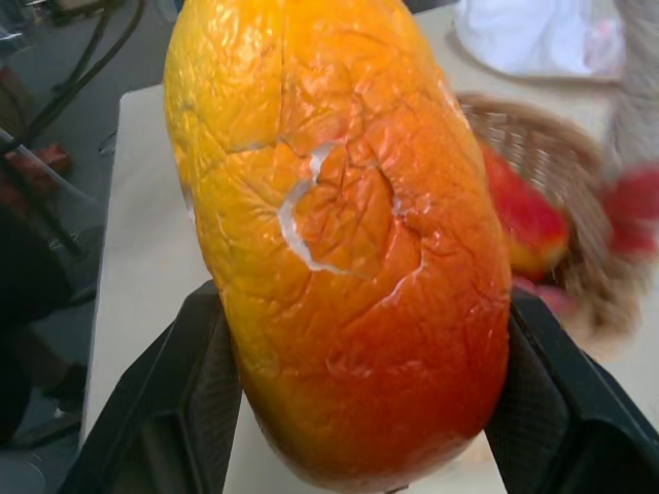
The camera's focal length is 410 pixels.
(1) what depth is the spot at (284, 80) at
Solution: 6 cm
(2) How far from the camera would you say the spot at (289, 431) is?
Solution: 7 cm
(3) The spot at (453, 377) further away than the spot at (523, 257)? (Y/N)
Solution: N
(4) Give me the depth of the spot at (435, 428).
Solution: 6 cm
(5) How far does the camera sit from the spot at (525, 331)?
Solution: 7 cm
(6) Range to the spot at (223, 462)?
Solution: 7 cm
(7) From the spot at (289, 431), how far is the spot at (284, 80)?
Solution: 5 cm
